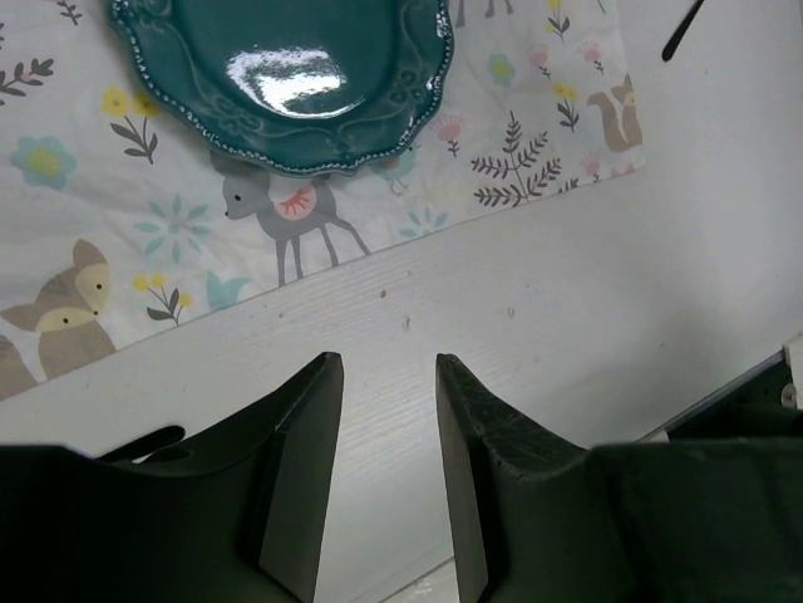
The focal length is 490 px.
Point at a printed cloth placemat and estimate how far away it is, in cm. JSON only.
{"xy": [121, 244], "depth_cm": 26.8}
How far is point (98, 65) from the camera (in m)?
0.256
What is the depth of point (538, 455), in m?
0.072
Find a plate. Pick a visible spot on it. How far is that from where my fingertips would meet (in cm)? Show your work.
Where the fingertips would meet: pixel (385, 362), depth ≈ 14.9 cm
Plate: pixel (296, 87), depth ≈ 29.9 cm
Forward = object depth - fingertip depth = 29.9 - 14.9 = 15.0 cm
Right of the fingertips ≈ -6.0 cm
Down from the fingertips ≈ -15.1 cm
Total distance = √(forward² + right² + down²) = √(15.0² + (-6.0)² + (-15.1)²) = 22.1 cm
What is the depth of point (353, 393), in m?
0.331
